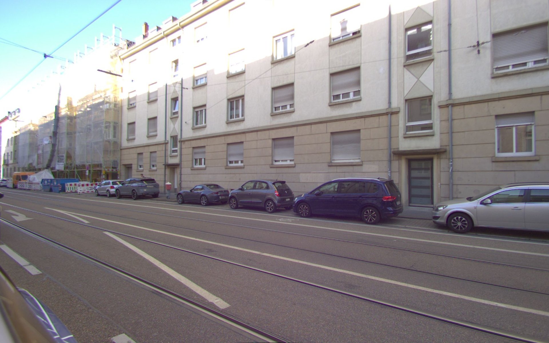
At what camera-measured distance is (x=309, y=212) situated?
11.8 m

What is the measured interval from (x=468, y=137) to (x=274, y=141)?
33.8 feet

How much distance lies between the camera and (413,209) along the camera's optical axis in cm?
1296

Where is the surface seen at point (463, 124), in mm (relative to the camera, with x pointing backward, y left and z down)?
(-11914, -8061, -1875)

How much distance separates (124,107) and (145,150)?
6.69m

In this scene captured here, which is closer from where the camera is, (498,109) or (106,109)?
(498,109)

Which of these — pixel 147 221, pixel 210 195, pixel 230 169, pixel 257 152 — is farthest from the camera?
pixel 230 169

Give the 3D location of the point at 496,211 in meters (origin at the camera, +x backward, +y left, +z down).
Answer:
(-8.14, -6.45, 1.13)

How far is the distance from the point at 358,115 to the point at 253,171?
306 inches

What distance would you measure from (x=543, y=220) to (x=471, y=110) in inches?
225

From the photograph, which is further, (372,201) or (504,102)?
(504,102)

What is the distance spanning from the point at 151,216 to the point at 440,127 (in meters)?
12.8

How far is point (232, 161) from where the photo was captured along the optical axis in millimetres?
20669

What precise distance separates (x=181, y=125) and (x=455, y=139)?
19.9m

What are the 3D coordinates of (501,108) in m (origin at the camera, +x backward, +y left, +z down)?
(-11.17, -9.03, -2.37)

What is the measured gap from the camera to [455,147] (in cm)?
1207

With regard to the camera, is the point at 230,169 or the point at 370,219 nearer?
the point at 370,219

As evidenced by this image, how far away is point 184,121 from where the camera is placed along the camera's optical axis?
79.2 ft

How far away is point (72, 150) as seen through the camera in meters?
37.1

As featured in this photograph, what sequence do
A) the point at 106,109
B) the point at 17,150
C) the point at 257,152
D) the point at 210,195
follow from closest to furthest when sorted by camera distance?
the point at 210,195 → the point at 257,152 → the point at 106,109 → the point at 17,150

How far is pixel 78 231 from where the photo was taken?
777 cm

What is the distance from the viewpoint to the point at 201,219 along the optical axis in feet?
34.8

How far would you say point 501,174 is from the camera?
11117 mm
